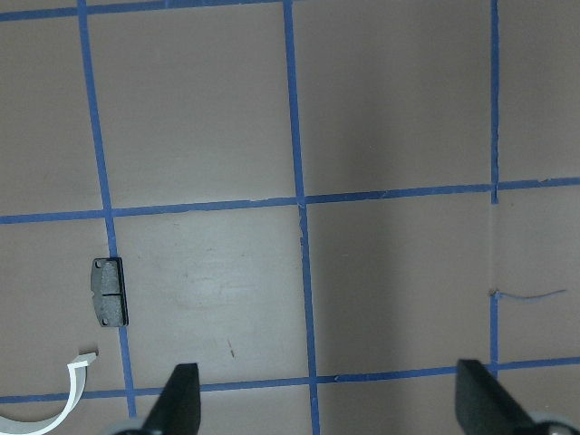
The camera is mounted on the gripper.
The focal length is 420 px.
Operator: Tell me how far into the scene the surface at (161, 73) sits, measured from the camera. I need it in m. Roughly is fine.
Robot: 0.50 m
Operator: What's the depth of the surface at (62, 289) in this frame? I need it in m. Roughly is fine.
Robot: 0.53 m
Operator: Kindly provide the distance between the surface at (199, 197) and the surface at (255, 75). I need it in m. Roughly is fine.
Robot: 0.16 m
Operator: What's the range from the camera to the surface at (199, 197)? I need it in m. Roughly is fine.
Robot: 0.52 m
